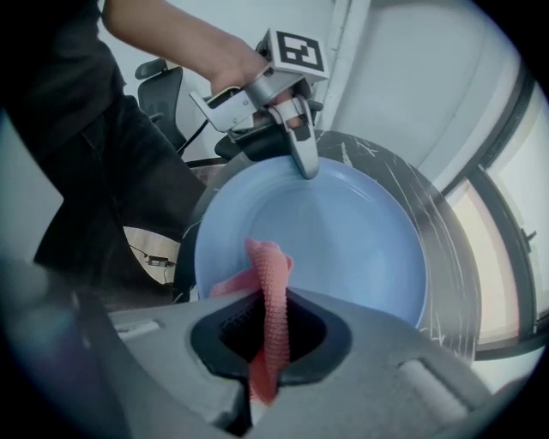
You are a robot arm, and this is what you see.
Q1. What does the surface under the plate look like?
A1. It is a dark tabletop with pale, marble-like streaks.

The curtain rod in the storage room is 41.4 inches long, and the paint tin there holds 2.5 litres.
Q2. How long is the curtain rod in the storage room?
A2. 41.4 inches

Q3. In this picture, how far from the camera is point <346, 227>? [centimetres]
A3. 15.4 cm

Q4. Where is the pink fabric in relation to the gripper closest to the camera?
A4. The pink fabric is held between the jaws of that gripper, over the blue plate.

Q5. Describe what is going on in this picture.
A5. A gripper in the foreground holds a piece of pink fabric over a large blue plate on a dark, streaked table. Across the plate, a person in dark clothes holds another gripper device with a black-and-white marker on it, its tip at the plate's rim. An office chair, pale walls and a dark-framed window or door can be seen in the background.

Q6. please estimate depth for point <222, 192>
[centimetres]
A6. 12.7 cm

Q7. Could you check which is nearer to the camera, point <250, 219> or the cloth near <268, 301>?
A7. the cloth near <268, 301>

